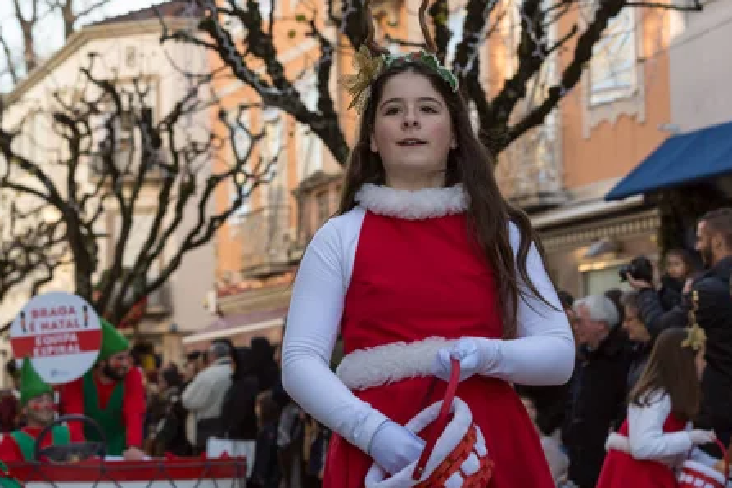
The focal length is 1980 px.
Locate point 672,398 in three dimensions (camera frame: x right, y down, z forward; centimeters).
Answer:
(154, 78, 996)

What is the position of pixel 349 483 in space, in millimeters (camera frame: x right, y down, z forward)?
(-38, 560, 4626)

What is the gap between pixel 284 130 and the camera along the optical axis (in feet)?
115

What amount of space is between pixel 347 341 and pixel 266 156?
3214 cm

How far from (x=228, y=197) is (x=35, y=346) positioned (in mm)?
26932

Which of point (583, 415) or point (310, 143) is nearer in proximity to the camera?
point (583, 415)

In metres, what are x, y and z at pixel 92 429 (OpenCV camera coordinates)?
(-1.93, 1.31, 13.95)

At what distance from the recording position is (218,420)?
18589 mm

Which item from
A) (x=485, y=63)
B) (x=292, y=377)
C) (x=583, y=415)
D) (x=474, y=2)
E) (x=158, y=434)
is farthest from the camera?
(x=485, y=63)

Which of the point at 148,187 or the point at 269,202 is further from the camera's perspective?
the point at 148,187

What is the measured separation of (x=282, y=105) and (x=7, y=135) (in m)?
11.3

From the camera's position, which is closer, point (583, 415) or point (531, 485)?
point (531, 485)

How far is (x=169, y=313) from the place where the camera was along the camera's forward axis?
5164 centimetres

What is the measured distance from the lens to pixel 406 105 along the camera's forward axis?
4902mm

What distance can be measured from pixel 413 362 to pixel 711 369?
6179mm

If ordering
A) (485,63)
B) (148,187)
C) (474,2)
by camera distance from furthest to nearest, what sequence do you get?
(148,187), (485,63), (474,2)

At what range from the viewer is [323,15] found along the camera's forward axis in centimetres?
3160

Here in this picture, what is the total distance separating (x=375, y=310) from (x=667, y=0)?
17.1 meters

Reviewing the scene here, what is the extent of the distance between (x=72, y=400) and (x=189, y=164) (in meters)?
14.7

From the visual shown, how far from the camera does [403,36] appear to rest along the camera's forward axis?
27.6 metres

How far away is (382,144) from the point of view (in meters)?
4.93

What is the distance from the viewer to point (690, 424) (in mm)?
10236

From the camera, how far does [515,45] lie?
24594 mm
